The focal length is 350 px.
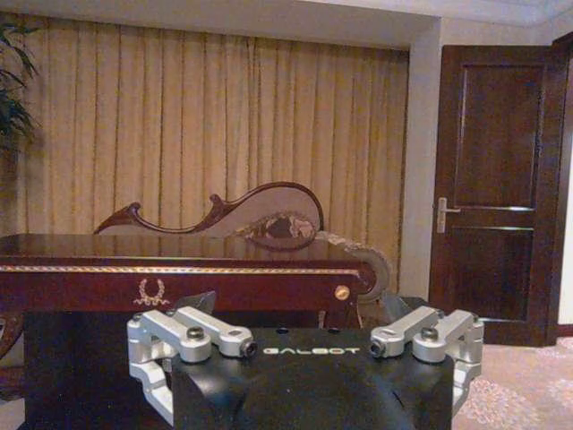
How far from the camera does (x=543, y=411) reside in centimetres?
165.4

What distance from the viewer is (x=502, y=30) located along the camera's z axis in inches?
96.89

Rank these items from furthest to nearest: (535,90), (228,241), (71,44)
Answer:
(71,44) > (535,90) > (228,241)

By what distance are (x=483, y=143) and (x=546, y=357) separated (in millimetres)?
1433

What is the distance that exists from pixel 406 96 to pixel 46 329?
3221 mm

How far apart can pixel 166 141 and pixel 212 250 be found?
215.6cm

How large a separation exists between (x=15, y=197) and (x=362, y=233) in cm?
296.1

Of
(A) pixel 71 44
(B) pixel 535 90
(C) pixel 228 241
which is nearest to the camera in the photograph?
(C) pixel 228 241

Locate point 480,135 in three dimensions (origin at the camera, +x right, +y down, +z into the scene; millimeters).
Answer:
(1315, -544, 2317)

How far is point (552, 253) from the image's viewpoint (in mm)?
2329

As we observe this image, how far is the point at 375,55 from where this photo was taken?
125.95 inches

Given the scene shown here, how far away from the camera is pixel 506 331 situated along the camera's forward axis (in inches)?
93.33

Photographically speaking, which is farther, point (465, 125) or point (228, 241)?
point (465, 125)

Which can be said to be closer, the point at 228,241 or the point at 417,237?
the point at 228,241

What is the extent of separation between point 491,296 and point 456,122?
47.75 inches

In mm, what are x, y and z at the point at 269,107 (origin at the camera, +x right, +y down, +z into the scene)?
(-115, -971, 3081)

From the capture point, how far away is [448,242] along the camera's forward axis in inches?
93.59

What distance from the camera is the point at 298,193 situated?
2.612 metres

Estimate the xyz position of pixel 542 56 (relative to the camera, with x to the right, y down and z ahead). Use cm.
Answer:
(167.8, -104.0, 225.1)

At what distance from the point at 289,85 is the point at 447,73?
51.84 inches

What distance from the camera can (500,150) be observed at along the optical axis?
90.96 inches

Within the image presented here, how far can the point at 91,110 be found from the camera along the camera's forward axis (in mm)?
2867

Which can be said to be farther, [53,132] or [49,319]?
[53,132]
